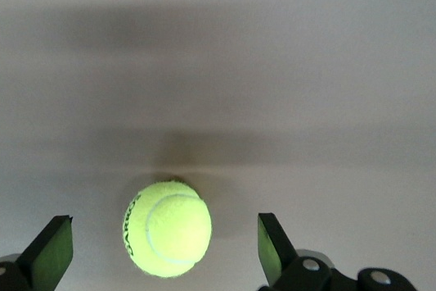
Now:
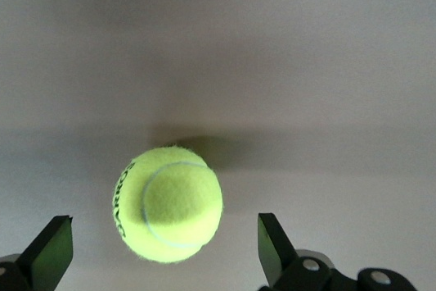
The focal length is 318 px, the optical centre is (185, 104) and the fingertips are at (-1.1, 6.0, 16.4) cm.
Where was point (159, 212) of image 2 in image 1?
[160, 235]
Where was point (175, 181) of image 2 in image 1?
[172, 210]
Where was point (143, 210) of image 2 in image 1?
[147, 233]
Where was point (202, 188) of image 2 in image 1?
[194, 215]
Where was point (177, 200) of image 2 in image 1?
[174, 225]
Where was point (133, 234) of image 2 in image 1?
[139, 252]
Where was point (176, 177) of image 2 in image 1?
[174, 206]
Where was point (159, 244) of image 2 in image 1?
[160, 261]
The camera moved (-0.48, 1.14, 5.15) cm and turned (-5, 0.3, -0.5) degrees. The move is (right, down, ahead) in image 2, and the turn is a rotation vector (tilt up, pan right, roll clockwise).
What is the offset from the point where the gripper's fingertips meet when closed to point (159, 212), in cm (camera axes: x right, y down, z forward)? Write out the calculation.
Match in image 1: (160, 235)
Lens distortion: small
Corrected for the turn = (160, 235) rotated by (5, -0.3, 0.5) degrees = (158, 203)
Parallax in y = 203 − 212 = -9 px, too small to triangulate
Depth by eye ≈ 16.6 cm
Right of the camera = (x − centre x) × depth ÷ focal length = (159 − 185) × 16.6 ÷ 318 = -1.4 cm
Down from the camera = (y − centre y) × depth ÷ focal length = (212 − 104) × 16.6 ÷ 318 = 5.6 cm
From the fingertips = (right, down, depth) − fingertips = (-1.4, 5.6, 16.6) − (-1.1, 6.0, 16.4) = (-0.3, -0.4, 0.2) cm
Is that point where the fingertips would close? yes
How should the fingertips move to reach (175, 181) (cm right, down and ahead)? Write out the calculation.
Match in image 1: (172, 210)
Lens distortion: small
Corrected for the turn = (172, 210) rotated by (5, -0.3, 0.5) degrees = (170, 180)
Parallax in x = 170 − 175 = -5 px, too small to triangulate
Depth by eye ≈ 17.1 cm
Right of the camera = (x − centre x) × depth ÷ focal length = (175 − 185) × 17.1 ÷ 318 = -0.5 cm
Down from the camera = (y − centre y) × depth ÷ focal length = (181 − 104) × 17.1 ÷ 318 = 4.1 cm
From the fingertips = (right, down, depth) − fingertips = (-0.5, 4.1, 17.1) − (-1.1, 6.0, 16.4) = (0.6, -1.9, 0.7) cm
Is that point where the fingertips would close? maybe
